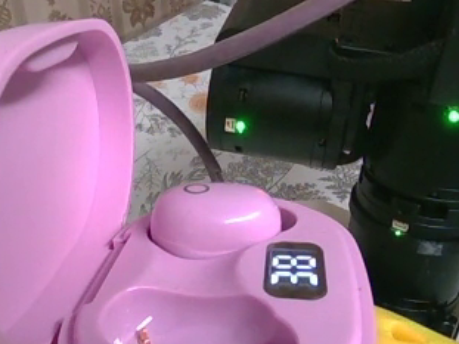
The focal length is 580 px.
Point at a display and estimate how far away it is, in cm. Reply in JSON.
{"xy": [295, 273], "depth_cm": 7.9}
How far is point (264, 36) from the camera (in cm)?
19.2
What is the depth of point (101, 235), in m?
0.10
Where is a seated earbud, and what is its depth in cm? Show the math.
Location: (199, 220)
Edge pixels: (151, 220), (281, 220)
Size in the image = 281 - 151 = 130 px
True size ~ 2.1 cm
Depth = focal length * true size / size in the image = 580 * 2.1 / 130 = 9.4 cm
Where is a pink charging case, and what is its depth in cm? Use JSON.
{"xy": [207, 324], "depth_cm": 7.4}
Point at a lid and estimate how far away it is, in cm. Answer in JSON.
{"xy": [16, 176], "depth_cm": 7.8}
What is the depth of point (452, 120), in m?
0.22
